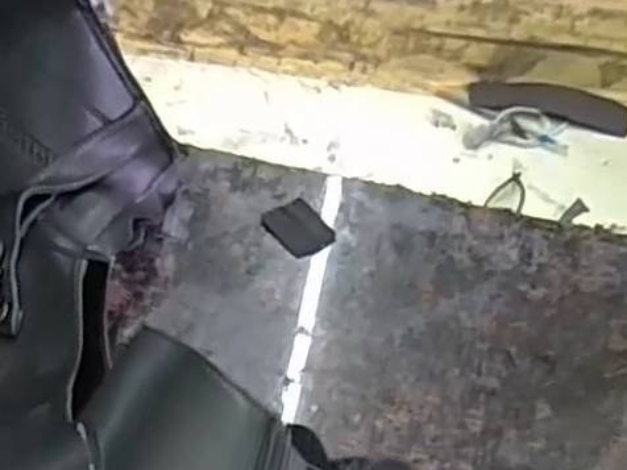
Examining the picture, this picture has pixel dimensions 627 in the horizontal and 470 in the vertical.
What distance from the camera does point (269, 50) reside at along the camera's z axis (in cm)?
62.1

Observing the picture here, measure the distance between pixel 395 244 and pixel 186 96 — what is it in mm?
198

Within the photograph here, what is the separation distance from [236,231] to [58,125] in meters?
0.117

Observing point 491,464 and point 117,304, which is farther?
point 117,304

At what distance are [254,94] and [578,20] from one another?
21.3 cm

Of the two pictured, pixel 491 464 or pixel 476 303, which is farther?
pixel 476 303

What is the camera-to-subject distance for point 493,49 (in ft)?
1.922

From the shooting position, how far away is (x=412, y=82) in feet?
1.969

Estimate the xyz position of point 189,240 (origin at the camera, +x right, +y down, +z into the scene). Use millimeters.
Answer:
(-70, 3, 476)

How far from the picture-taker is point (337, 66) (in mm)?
608

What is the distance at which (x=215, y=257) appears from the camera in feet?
1.545

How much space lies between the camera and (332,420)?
406 mm

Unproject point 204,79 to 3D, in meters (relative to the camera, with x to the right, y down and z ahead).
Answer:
(-0.075, -0.107, 0.598)

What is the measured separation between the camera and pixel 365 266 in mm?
467

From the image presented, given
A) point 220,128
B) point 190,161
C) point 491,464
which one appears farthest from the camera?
point 220,128

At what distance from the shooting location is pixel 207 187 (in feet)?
1.646

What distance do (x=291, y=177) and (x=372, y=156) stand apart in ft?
0.218

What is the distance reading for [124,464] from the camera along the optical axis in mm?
224

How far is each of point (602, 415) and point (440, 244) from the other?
126mm

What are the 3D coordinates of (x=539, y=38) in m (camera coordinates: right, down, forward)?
(0.147, -0.127, 0.575)

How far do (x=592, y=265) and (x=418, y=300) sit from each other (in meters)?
0.100

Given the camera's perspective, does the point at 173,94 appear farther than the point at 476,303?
Yes

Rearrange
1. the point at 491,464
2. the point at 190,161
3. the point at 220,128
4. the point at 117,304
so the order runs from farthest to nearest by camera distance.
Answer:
the point at 220,128 > the point at 190,161 > the point at 117,304 > the point at 491,464
